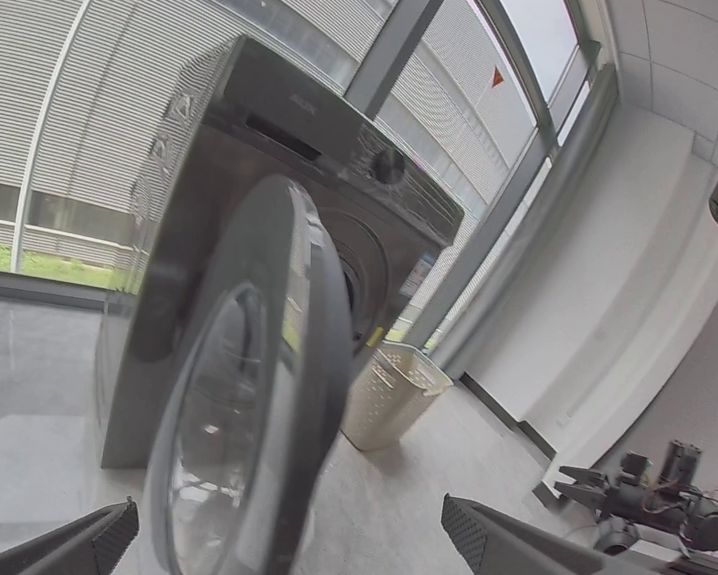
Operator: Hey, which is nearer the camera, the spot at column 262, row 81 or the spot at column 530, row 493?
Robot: The spot at column 262, row 81.
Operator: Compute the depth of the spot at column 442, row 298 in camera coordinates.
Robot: 97.8 inches.
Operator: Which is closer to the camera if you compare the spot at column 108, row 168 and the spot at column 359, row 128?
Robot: The spot at column 359, row 128.
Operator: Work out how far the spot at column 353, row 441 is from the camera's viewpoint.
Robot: 44.8 inches.
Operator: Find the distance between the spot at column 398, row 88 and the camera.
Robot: 52.4 inches.
